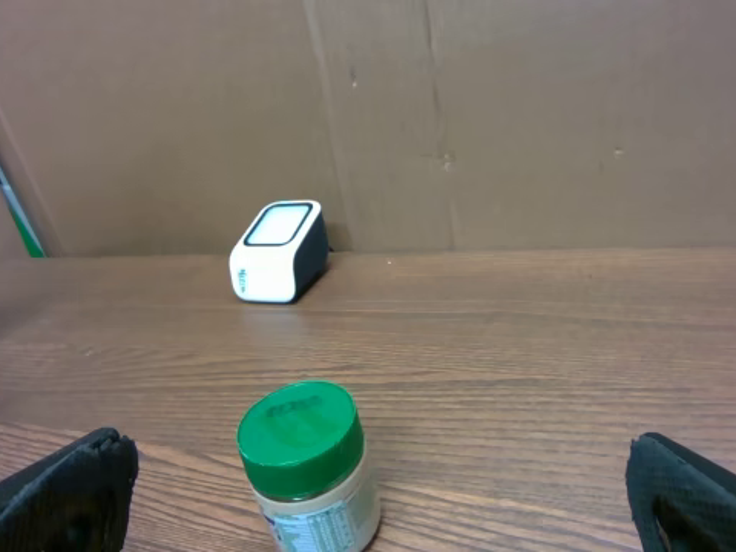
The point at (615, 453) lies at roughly 31.0 cm from the camera.
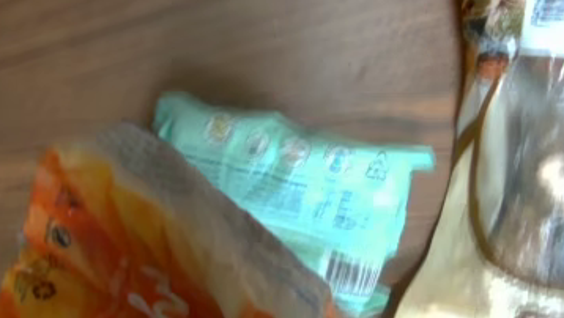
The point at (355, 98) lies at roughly 23.4 cm from the camera.
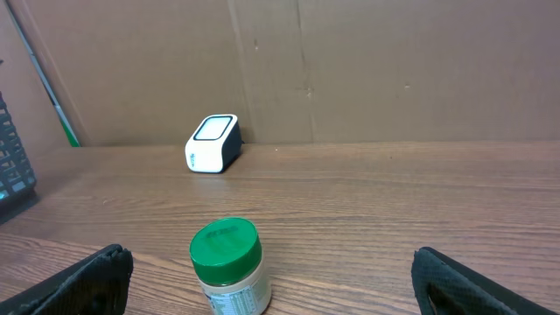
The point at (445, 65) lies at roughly 50.1 cm from the camera.
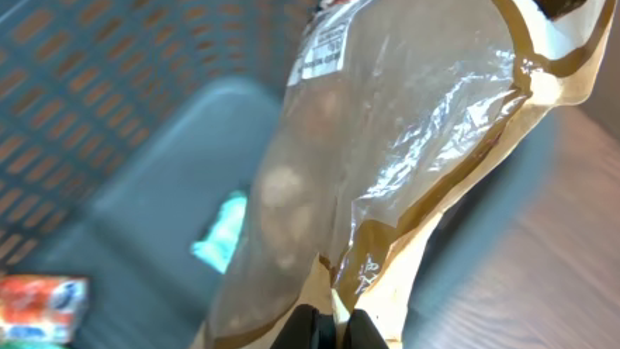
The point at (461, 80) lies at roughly 9.1 cm from the camera.
